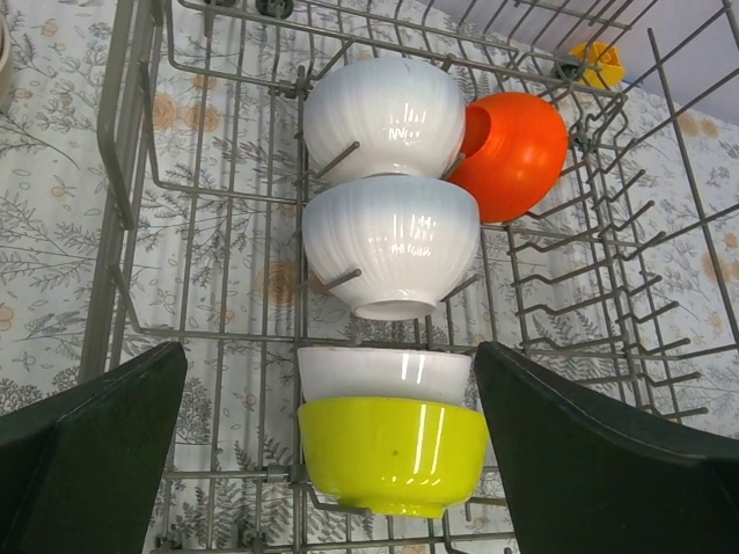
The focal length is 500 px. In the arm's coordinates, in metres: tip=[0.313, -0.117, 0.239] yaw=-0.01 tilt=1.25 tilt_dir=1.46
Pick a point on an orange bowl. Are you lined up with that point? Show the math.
Orange bowl: pixel (513, 147)
Going straight down, the gripper lands at: (236, 419)
Offset right in the picture ≈ 0.179 m
Offset up in the picture ≈ 0.196 m
Picture right, in the arm's axes = (cos(yaw), sin(yaw)) = (cos(-0.01), sin(-0.01)) = (1.000, -0.010)
Picture up, in the arm's axes = (-sin(yaw), cos(yaw)) = (0.010, 1.000)
Move = offset right * picture right + offset up * picture up = 0.179 * (1.000, -0.010) + 0.196 * (0.010, 1.000) = (0.181, 0.194) m
Target = tip + move = (0.313, -0.117) + (0.181, 0.194) = (0.494, 0.077) m
Length of the move = sqrt(0.181^2 + 0.194^2) = 0.265 m
Lined up (within 0.02 m)? 0.265 >= 0.02, so no
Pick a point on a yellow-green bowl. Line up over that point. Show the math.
Yellow-green bowl: pixel (394, 449)
Going straight down, the gripper lands at: (236, 419)
Offset right in the picture ≈ 0.063 m
Offset up in the picture ≈ -0.024 m
Picture right, in the arm's axes = (cos(yaw), sin(yaw)) = (cos(-0.01), sin(-0.01)) = (1.000, -0.010)
Picture up, in the arm's axes = (-sin(yaw), cos(yaw)) = (0.010, 1.000)
Move = offset right * picture right + offset up * picture up = 0.063 * (1.000, -0.010) + (-0.024) * (0.010, 1.000) = (0.063, -0.025) m
Target = tip + move = (0.313, -0.117) + (0.063, -0.025) = (0.376, -0.142) m
Length of the move = sqrt(0.063^2 + (-0.025)^2) = 0.068 m
Lined up before moving (within 0.02 m)? 0.068 >= 0.02, so no
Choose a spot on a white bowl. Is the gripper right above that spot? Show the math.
White bowl: pixel (387, 103)
Going straight down, the gripper lands at: (236, 419)
Offset right in the picture ≈ 0.063 m
Offset up in the picture ≈ 0.184 m
Picture right, in the arm's axes = (cos(yaw), sin(yaw)) = (cos(-0.01), sin(-0.01)) = (1.000, -0.010)
Picture up, in the arm's axes = (-sin(yaw), cos(yaw)) = (0.010, 1.000)
Move = offset right * picture right + offset up * picture up = 0.063 * (1.000, -0.010) + 0.184 * (0.010, 1.000) = (0.065, 0.183) m
Target = tip + move = (0.313, -0.117) + (0.065, 0.183) = (0.378, 0.066) m
Length of the move = sqrt(0.065^2 + 0.183^2) = 0.194 m
Lined up (within 0.02 m)? 0.194 >= 0.02, so no
